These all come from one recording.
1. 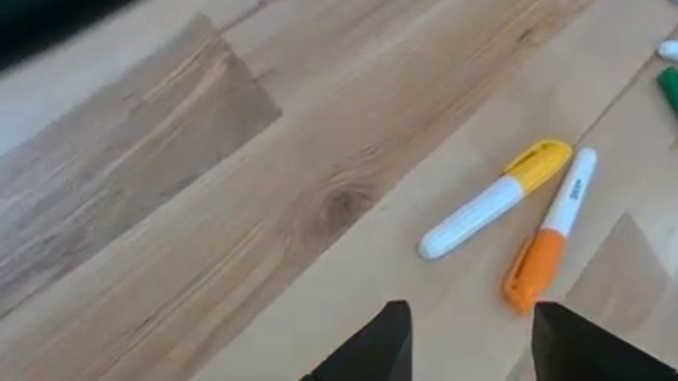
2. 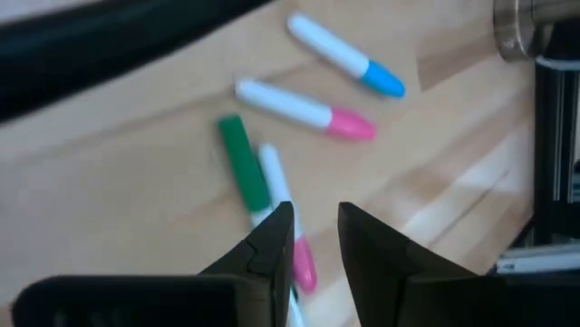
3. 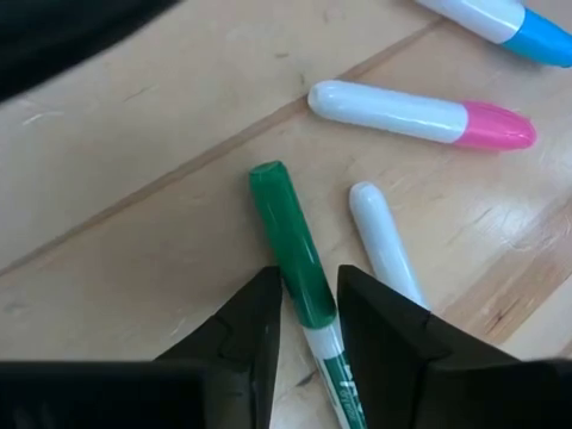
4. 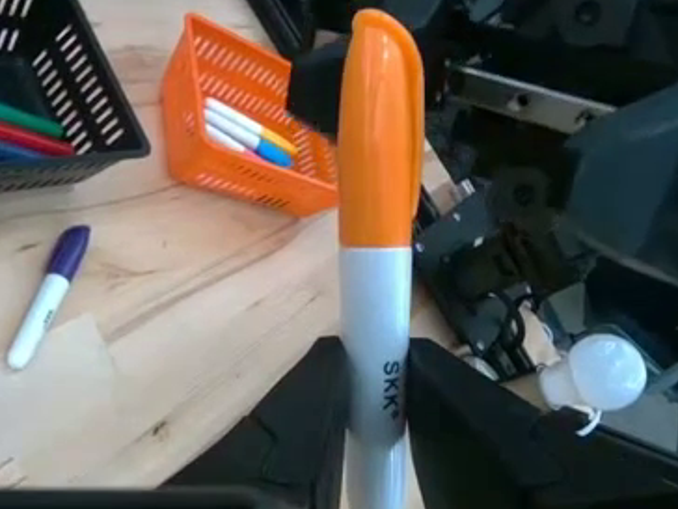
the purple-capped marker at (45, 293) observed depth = 0.297 m
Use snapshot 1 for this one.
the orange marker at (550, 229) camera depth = 0.225 m
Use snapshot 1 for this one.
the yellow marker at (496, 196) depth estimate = 0.215 m
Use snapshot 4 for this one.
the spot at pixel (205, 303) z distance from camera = 0.381 m
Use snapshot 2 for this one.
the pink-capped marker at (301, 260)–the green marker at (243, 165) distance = 0.063 m
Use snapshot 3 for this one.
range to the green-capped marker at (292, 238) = 0.099 m
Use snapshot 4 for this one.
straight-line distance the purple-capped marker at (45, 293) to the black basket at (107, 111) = 0.108 m
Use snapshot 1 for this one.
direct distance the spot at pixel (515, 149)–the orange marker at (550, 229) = 0.038 m
